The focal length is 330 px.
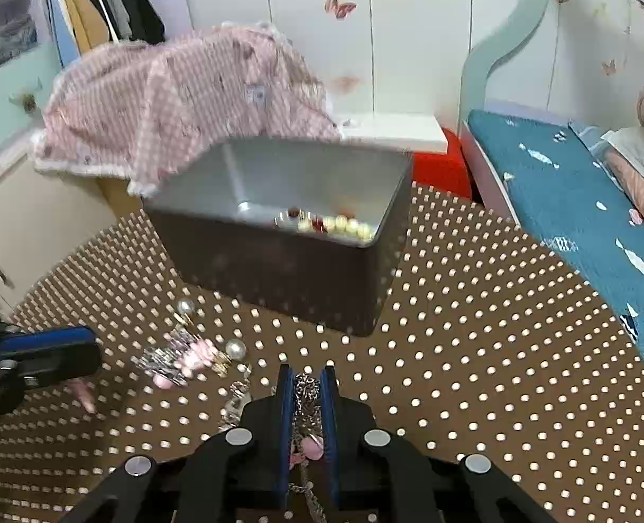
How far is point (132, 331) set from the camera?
0.628 ft

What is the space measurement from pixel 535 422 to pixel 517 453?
20 millimetres

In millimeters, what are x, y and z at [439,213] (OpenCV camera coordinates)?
(95, -40, 254)

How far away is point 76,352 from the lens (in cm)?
11.2

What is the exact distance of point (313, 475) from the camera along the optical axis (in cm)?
12.4

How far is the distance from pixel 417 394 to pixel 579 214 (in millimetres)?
880

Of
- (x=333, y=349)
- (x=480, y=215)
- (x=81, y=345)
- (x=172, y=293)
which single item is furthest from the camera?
(x=480, y=215)

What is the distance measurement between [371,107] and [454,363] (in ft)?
4.49

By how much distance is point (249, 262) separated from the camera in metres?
0.17

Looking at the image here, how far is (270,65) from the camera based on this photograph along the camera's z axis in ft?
2.99

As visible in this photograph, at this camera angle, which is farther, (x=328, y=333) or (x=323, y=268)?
(x=328, y=333)

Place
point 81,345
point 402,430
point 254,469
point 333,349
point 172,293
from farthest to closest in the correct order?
point 172,293
point 333,349
point 402,430
point 81,345
point 254,469

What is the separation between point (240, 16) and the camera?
1051 mm

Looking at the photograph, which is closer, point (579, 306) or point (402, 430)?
point (402, 430)

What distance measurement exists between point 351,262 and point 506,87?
1434 mm

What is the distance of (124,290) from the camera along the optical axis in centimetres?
22.0

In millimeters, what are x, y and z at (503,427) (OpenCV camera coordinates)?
(93, 80, 130)

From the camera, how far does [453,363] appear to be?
160 mm

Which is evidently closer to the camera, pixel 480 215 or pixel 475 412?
pixel 475 412

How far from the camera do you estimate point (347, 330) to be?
178 millimetres

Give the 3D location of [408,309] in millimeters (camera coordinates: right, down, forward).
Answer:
(51, 28, 188)

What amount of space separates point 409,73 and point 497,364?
1343 mm

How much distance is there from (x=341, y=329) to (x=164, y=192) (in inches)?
5.49
